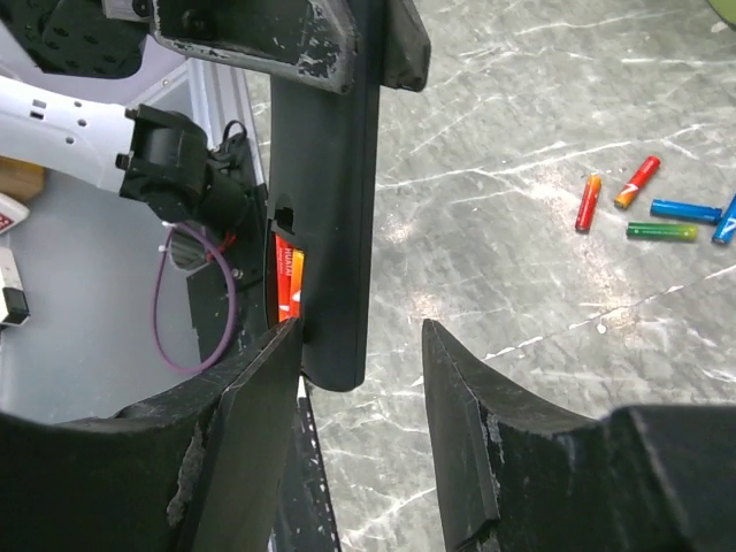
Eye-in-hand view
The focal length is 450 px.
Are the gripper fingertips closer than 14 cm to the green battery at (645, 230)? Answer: No.
